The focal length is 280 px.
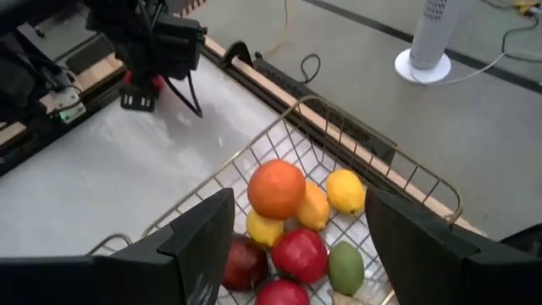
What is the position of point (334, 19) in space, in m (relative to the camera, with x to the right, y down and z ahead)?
(0.463, -1.034, 2.091)

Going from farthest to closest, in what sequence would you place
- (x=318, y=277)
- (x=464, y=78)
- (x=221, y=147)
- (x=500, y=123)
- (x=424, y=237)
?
(x=464, y=78) > (x=500, y=123) > (x=221, y=147) > (x=318, y=277) > (x=424, y=237)

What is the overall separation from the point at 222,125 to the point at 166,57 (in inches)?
6.48

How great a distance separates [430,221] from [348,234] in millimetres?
336

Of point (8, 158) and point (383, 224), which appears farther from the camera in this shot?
point (8, 158)

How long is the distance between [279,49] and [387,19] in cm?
80.2

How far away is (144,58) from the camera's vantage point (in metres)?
0.429

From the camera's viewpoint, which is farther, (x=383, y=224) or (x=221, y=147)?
(x=221, y=147)

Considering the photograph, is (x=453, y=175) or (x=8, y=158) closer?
(x=8, y=158)

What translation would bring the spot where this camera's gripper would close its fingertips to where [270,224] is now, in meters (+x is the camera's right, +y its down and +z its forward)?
(-0.016, 0.074, 0.255)

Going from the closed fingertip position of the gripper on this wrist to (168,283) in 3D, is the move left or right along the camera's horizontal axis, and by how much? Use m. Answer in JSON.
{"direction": "left", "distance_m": 0.032}

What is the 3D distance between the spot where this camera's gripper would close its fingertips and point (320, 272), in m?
0.257

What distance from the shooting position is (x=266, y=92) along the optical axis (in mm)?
545

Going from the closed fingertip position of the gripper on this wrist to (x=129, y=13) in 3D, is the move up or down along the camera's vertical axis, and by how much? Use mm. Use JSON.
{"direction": "up", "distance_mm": 203}

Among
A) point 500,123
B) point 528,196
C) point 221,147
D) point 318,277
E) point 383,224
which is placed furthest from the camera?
point 500,123

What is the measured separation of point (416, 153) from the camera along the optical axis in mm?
1375

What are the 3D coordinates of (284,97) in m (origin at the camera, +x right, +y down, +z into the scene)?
(0.020, -0.109, 0.524)

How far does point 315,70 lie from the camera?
1.853 m

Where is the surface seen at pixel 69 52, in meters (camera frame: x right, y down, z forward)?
(-1.733, -0.864, 2.300)

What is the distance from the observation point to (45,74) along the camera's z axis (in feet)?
2.145

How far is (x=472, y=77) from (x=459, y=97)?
173mm

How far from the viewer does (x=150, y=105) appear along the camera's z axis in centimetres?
48.7

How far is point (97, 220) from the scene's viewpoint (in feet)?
1.576

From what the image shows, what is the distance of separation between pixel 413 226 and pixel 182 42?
1.354 feet

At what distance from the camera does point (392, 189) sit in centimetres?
40.3

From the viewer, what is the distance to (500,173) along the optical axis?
1238 millimetres

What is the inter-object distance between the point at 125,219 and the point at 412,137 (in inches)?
54.35
